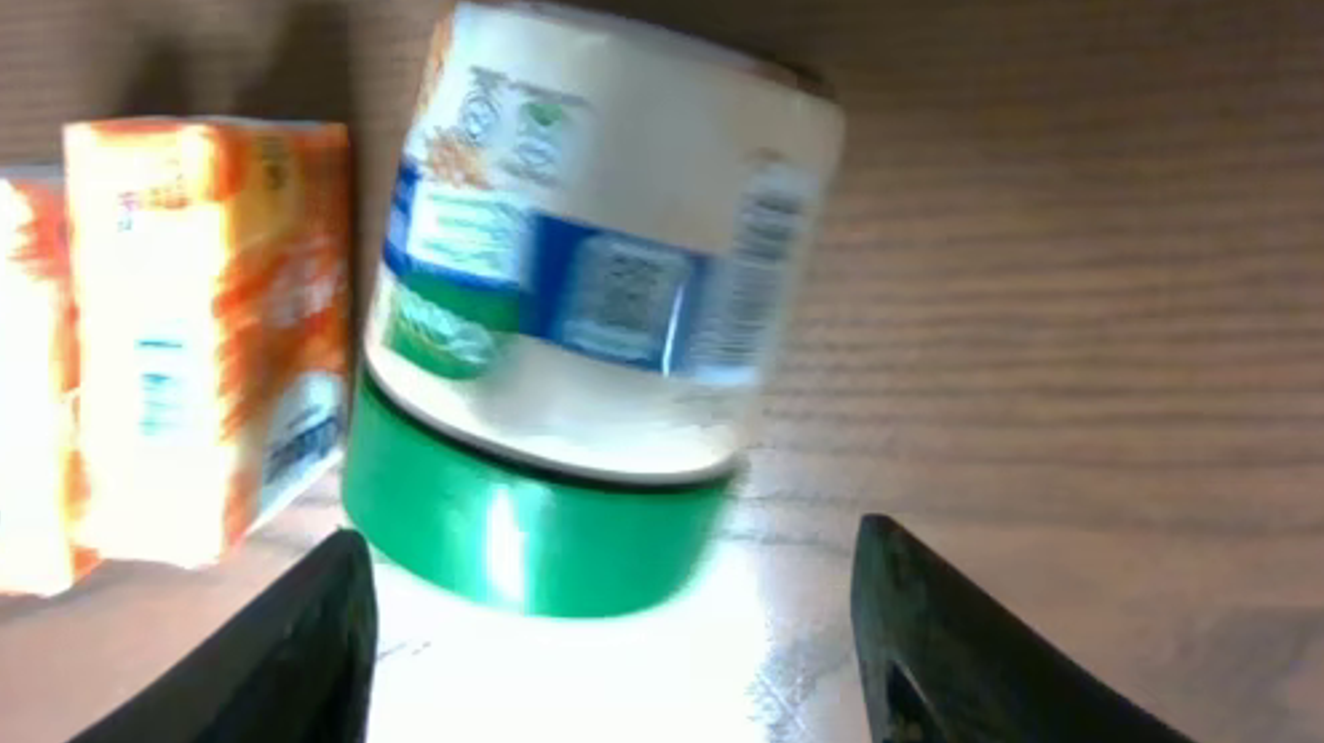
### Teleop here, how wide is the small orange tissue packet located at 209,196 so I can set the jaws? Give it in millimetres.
About 49 mm.

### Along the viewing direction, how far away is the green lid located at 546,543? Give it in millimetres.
About 121 mm.

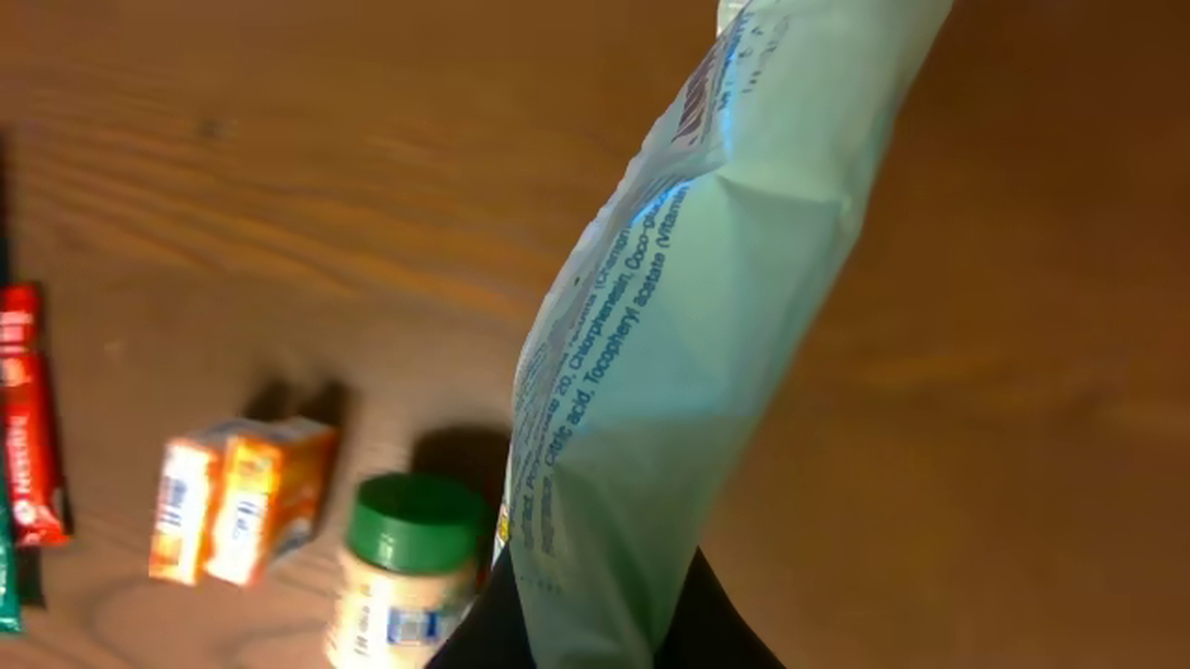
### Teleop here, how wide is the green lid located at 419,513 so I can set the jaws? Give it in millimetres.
About 60 mm.

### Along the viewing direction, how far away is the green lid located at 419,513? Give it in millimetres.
About 284 mm.

